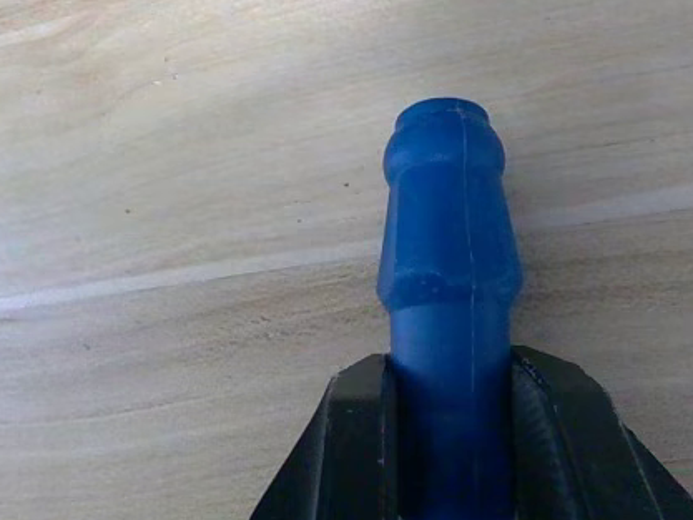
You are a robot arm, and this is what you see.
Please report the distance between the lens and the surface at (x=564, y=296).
~106 mm.
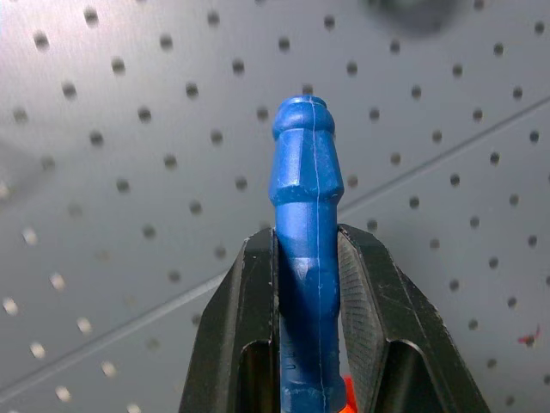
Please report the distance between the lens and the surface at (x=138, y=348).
~179 mm.
